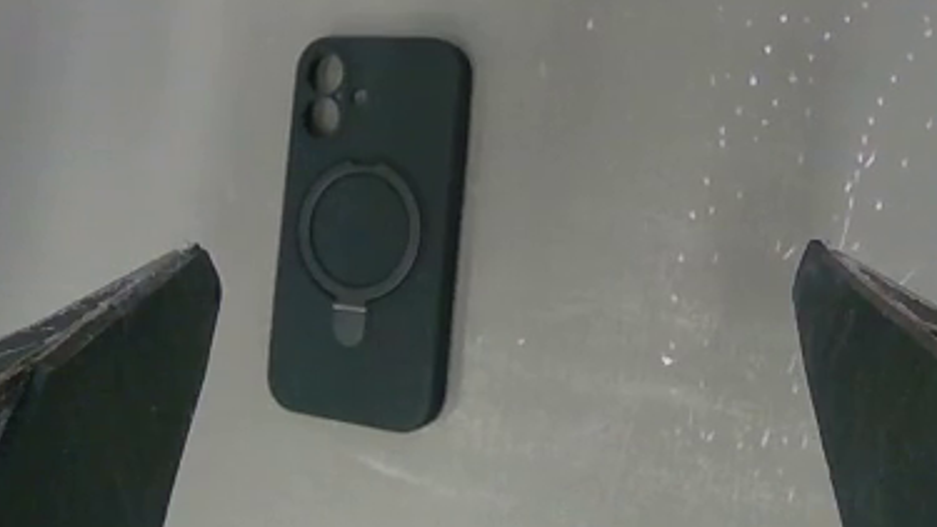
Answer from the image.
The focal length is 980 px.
The depth of the black phone case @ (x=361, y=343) is 14.8 inches.
To reach the black phone case, the hand has to go left.
